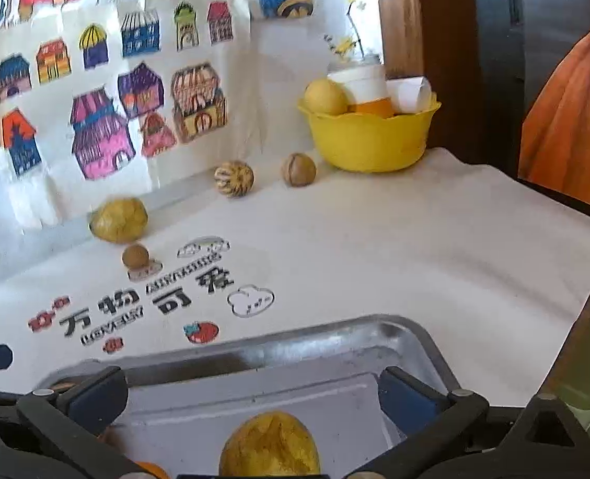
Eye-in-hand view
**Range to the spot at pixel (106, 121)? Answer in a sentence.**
That's 430mm.

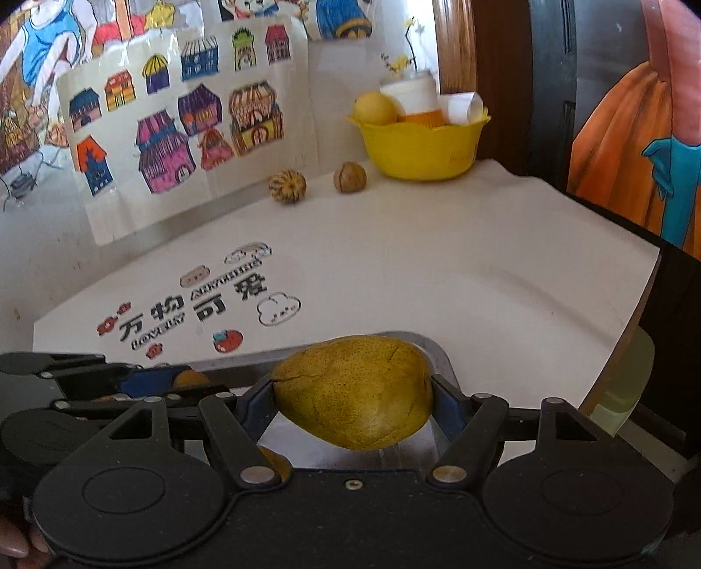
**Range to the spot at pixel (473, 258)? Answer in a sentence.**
That's 310mm.

